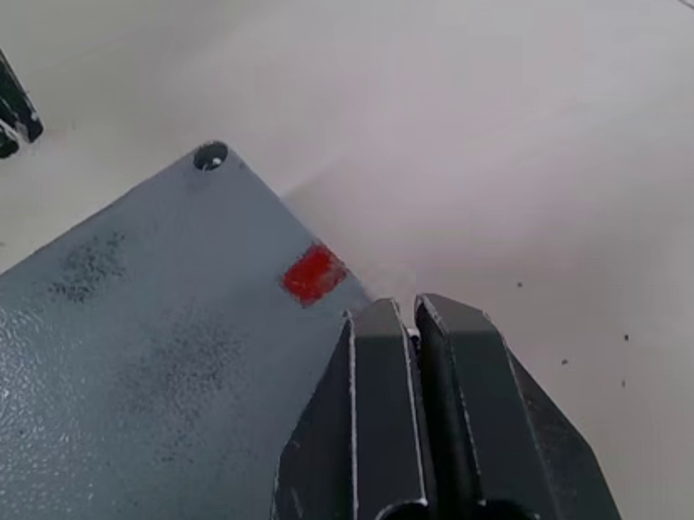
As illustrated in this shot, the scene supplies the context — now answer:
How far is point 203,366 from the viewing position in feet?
0.36

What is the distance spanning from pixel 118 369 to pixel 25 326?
22mm

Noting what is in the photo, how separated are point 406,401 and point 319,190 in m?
0.13

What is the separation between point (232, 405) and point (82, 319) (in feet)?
0.12

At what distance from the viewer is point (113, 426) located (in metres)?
0.11

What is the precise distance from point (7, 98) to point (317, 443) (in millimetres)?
93

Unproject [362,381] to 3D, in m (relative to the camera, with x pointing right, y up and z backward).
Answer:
(0.002, -0.013, -0.071)

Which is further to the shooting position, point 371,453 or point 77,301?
point 77,301

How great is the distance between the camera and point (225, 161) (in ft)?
0.45

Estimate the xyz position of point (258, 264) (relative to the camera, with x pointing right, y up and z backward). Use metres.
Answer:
(-0.016, -0.001, -0.121)

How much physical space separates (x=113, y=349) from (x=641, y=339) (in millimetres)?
115

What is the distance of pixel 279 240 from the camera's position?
0.12 metres

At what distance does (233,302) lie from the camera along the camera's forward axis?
117 millimetres

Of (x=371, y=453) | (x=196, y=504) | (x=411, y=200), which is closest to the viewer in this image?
(x=371, y=453)

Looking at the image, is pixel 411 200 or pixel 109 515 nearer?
pixel 109 515

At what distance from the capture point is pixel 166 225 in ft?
0.43

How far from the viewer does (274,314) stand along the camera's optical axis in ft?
0.38

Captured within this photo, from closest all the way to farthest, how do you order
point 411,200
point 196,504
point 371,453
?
point 371,453 < point 196,504 < point 411,200

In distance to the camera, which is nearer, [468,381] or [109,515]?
[468,381]

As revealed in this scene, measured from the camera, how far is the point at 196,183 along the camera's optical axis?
13.5 centimetres

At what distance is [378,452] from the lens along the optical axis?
0.205ft

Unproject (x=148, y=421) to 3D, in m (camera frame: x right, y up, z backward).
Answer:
(-0.032, -0.026, -0.107)
